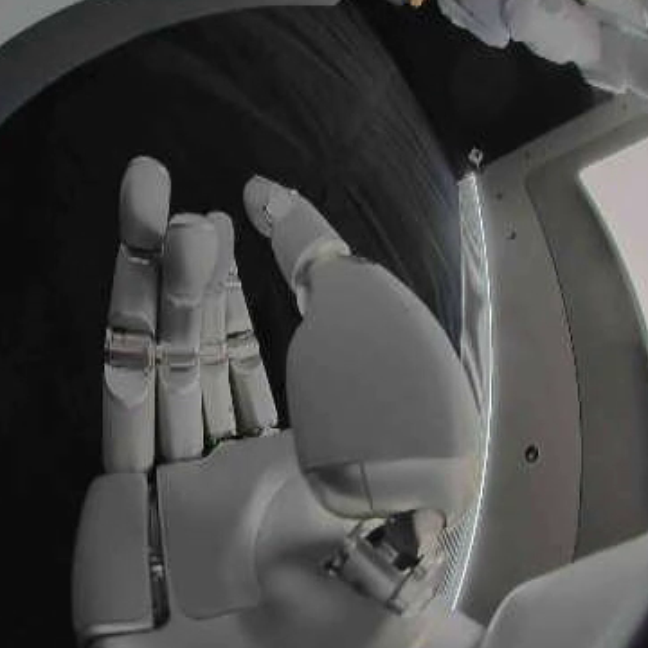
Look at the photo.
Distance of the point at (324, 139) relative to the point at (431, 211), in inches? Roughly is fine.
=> 42 in
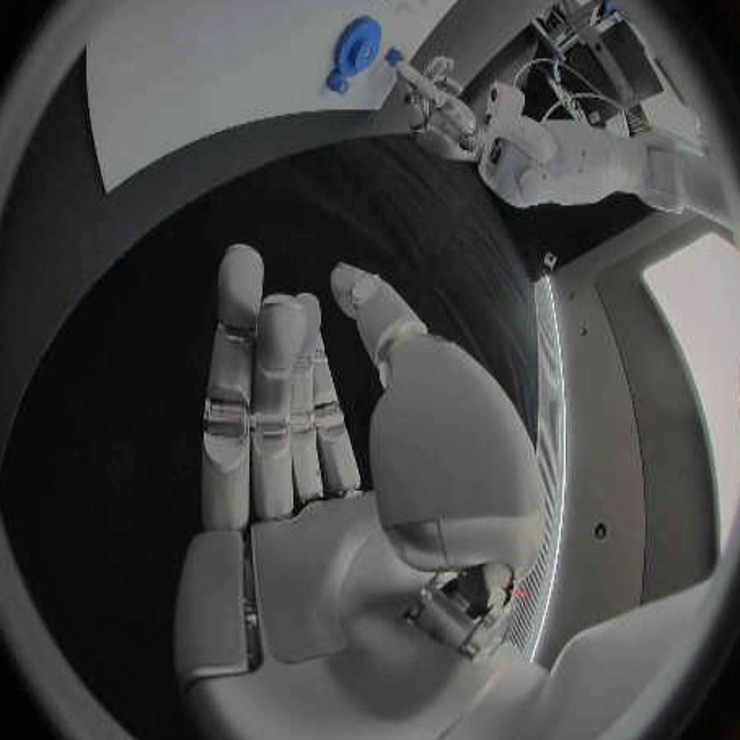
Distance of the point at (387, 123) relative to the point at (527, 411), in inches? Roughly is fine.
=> 68 in
